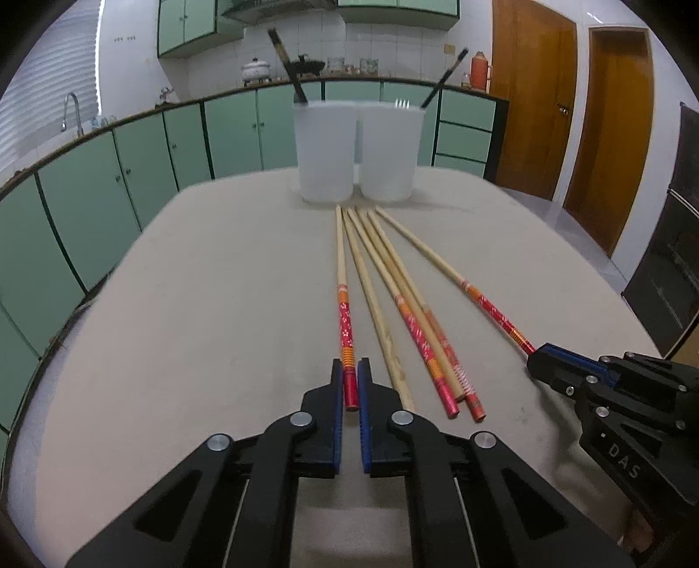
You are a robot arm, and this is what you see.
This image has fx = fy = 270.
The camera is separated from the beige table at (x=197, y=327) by 6in.
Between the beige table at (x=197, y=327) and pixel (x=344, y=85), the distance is 68in.
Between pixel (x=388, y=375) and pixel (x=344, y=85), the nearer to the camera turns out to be pixel (x=388, y=375).
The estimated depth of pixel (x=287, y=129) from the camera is 60in.
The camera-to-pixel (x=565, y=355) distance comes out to 5in.
